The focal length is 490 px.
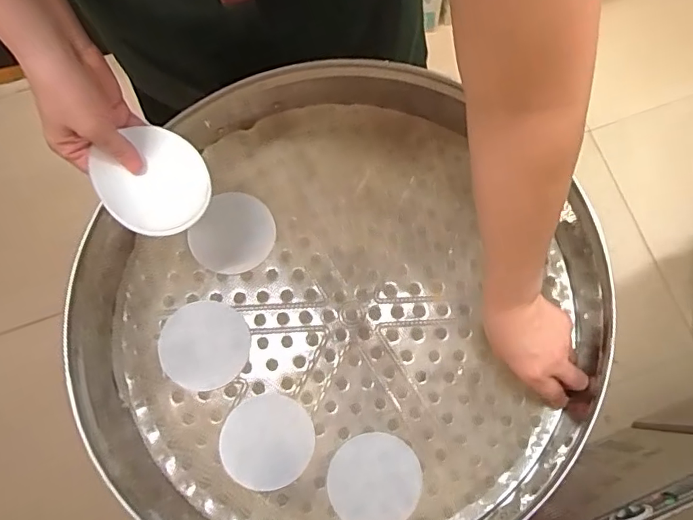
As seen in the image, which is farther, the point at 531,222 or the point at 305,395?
the point at 305,395

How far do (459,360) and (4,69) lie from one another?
1.373m

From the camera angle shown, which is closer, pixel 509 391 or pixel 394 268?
pixel 509 391

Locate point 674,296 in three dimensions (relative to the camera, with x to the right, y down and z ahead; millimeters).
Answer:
(801, 89, 1118)

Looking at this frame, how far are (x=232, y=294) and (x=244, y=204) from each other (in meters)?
0.107

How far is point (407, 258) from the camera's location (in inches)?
22.28

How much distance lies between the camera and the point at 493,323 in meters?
0.460

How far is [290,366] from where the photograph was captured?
1.776ft

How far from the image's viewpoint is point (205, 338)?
1.828 feet

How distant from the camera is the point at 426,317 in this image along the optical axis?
0.545 m

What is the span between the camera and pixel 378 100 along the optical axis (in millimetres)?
607

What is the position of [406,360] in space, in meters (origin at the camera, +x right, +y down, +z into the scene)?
(0.067, 0.111, 0.529)

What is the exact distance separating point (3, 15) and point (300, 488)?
0.468 m

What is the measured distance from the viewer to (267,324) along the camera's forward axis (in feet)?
1.832

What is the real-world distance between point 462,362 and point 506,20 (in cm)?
36.1

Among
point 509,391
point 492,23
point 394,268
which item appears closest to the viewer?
point 492,23

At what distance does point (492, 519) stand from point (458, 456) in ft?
0.223

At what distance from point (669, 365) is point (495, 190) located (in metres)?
1.038

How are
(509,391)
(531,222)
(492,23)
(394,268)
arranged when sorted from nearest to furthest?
(492,23)
(531,222)
(509,391)
(394,268)

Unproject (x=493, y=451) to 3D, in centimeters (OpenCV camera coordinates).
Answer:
(15.5, 20.2, 49.4)

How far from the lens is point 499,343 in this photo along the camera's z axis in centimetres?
45.7

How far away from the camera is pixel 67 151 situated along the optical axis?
44.8cm
